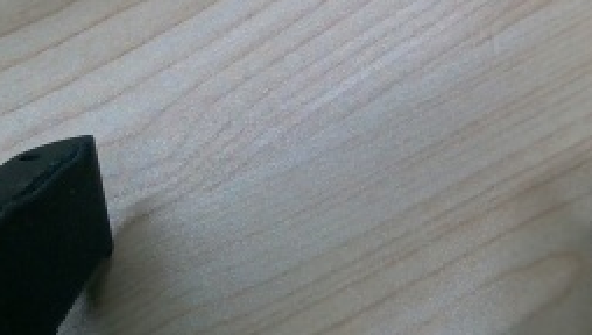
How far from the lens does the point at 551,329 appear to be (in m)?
0.092

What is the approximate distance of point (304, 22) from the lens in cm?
11.9

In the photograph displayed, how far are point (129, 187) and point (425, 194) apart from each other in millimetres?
61

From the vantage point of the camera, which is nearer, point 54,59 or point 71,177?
point 71,177

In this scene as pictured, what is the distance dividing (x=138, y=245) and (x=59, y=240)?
0.027 m

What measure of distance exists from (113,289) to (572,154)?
0.319 ft

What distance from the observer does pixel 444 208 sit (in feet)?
0.332

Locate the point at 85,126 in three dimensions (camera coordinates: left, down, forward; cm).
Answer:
(4.5, -0.9, 11.1)

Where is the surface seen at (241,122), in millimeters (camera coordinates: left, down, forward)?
(12, -10, 110)

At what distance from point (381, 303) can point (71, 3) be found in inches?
3.91

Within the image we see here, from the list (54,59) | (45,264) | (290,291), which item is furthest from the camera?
(54,59)

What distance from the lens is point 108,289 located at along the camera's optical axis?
0.320 feet

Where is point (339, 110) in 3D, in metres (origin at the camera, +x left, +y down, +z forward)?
(-0.010, -0.012, 0.110)

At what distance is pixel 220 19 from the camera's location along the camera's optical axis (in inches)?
4.72

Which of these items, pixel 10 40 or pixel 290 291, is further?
pixel 10 40

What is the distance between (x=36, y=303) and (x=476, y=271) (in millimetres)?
75

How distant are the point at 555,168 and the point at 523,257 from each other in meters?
0.021

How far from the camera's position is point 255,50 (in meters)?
0.117

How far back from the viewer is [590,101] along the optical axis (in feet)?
0.357

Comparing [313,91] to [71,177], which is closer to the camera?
[71,177]

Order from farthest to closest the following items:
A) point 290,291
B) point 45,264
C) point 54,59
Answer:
point 54,59, point 290,291, point 45,264

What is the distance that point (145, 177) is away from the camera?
0.106 m

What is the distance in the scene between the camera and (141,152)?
0.354ft
